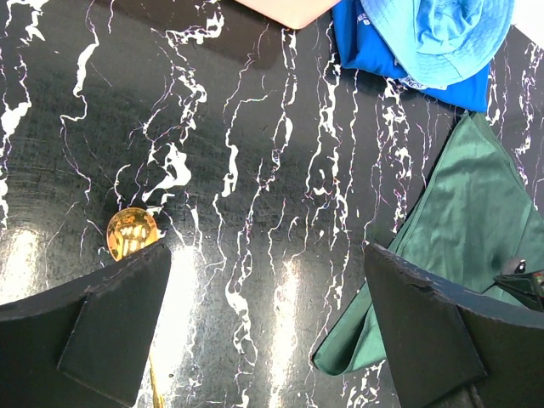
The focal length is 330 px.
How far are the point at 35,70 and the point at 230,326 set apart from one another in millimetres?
272

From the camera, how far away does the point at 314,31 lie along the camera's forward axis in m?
0.384

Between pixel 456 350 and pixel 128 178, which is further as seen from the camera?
pixel 128 178

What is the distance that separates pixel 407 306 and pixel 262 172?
254mm

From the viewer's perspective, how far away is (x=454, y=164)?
0.496 meters

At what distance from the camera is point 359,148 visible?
410mm

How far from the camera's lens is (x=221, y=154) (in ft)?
1.062

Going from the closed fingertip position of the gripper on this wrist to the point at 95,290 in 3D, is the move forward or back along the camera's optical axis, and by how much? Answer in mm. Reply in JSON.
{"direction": "back", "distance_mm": 63}

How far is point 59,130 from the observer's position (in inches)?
10.25

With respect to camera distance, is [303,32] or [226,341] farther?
[303,32]

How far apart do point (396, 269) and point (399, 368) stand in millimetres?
33

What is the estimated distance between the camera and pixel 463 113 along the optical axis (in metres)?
0.514

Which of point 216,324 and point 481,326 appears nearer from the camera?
point 481,326

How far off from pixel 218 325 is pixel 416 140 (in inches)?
14.04

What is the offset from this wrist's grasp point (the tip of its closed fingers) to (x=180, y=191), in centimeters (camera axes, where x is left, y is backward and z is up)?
(8.3, -15.5, 3.3)

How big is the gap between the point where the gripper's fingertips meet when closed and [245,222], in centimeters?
18.5

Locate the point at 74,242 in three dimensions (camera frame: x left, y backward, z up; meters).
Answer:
(0.158, -0.262, -0.028)

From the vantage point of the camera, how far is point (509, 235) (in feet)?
1.846

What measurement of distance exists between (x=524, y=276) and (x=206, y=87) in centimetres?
48.4

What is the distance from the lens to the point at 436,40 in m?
0.436

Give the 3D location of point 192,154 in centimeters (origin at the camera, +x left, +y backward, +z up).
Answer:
(7.6, -31.0, 4.9)

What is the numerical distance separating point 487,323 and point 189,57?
0.321 m

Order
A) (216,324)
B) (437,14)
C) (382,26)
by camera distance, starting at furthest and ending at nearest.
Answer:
(437,14) → (382,26) → (216,324)

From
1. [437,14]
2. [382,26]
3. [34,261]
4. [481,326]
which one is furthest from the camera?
[437,14]

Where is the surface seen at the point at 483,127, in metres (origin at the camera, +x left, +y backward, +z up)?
(-0.344, -0.537, 0.130)

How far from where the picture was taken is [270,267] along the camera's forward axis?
344 mm

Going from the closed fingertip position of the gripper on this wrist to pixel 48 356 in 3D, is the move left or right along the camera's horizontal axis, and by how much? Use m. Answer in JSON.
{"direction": "left", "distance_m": 0.043}
